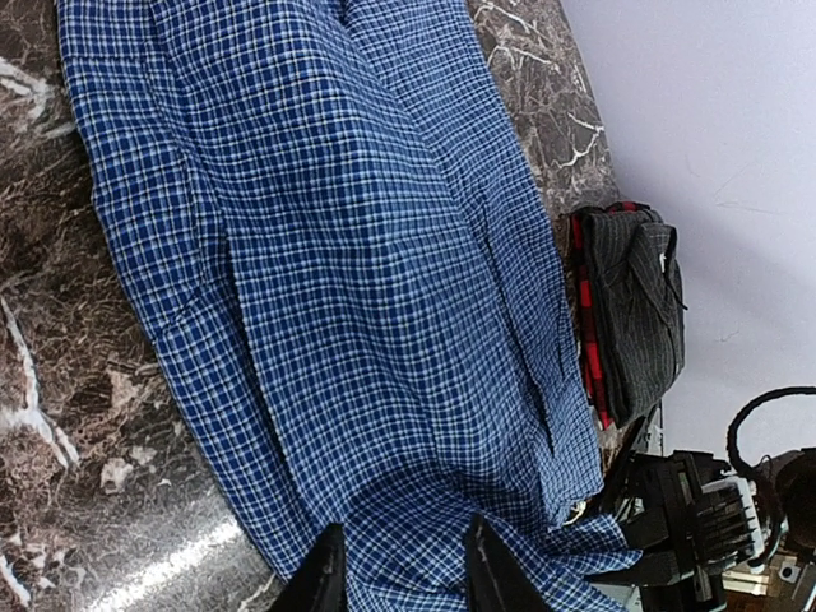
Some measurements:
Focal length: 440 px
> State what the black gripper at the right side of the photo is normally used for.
It is used for grasping and holding objects.
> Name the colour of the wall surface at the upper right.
Pale white-grey
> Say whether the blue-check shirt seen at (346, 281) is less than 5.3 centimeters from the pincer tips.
No.
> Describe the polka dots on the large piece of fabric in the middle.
The large fabric in the middle has no polka dots; it has a checked pattern.
